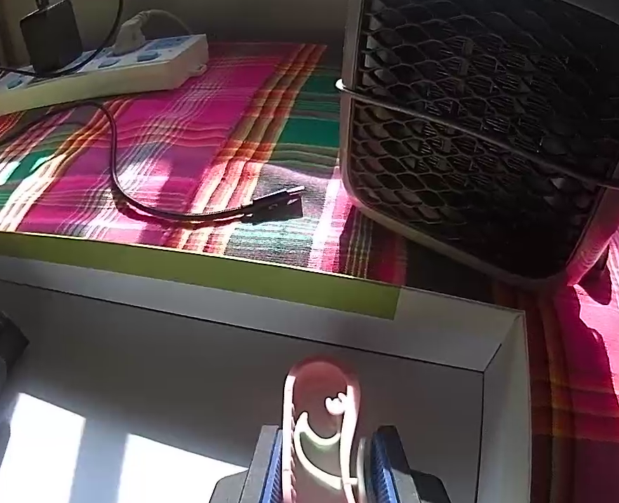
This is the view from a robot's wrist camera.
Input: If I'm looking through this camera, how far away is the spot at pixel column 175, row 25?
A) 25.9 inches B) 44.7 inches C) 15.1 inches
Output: C
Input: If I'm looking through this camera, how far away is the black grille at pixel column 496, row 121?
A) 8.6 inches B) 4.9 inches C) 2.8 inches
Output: B
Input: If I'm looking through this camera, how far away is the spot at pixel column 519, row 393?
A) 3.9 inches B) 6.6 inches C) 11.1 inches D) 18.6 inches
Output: A
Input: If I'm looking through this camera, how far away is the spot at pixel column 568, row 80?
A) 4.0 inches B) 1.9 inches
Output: A
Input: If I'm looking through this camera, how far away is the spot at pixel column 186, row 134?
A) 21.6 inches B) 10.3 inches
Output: B
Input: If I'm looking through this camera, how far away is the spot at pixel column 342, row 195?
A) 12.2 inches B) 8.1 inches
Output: B
